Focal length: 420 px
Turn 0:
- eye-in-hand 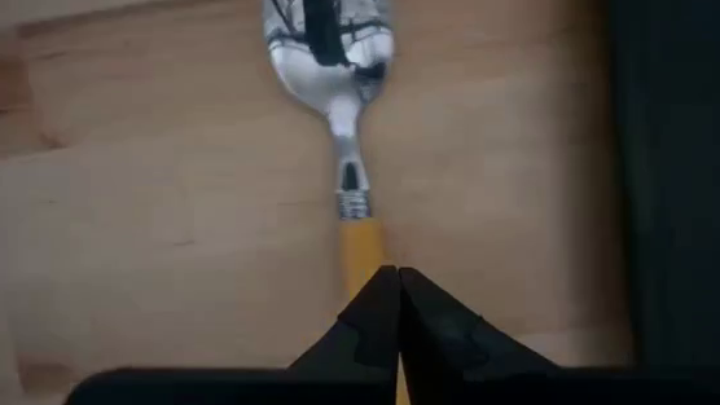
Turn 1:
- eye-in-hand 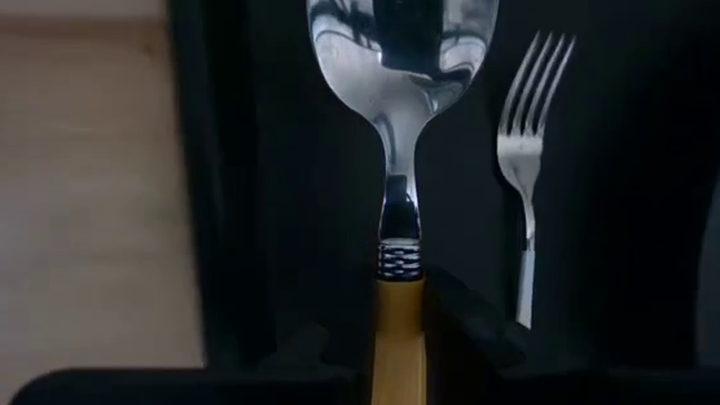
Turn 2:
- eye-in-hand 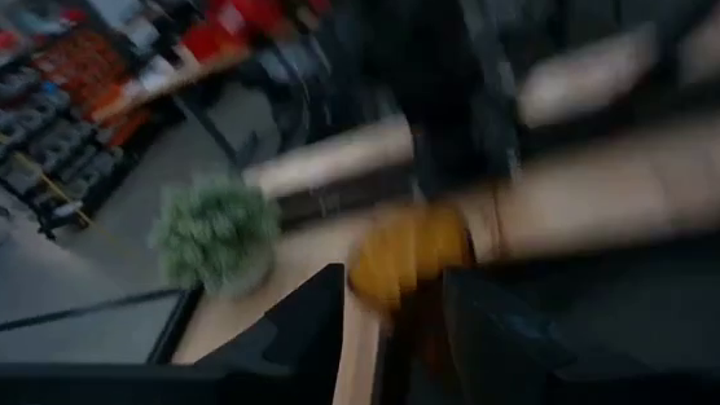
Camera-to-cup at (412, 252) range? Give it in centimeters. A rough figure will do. 28 cm.
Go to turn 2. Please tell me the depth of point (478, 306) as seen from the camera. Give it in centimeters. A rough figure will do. 8 cm.
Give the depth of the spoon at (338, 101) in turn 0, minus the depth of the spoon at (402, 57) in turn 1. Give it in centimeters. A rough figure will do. 4 cm.
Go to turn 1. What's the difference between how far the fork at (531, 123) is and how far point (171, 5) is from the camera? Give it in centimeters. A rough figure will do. 4 cm.
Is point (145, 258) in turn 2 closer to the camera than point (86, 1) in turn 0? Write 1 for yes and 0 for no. 0
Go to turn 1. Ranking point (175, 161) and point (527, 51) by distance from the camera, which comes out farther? Point (527, 51).
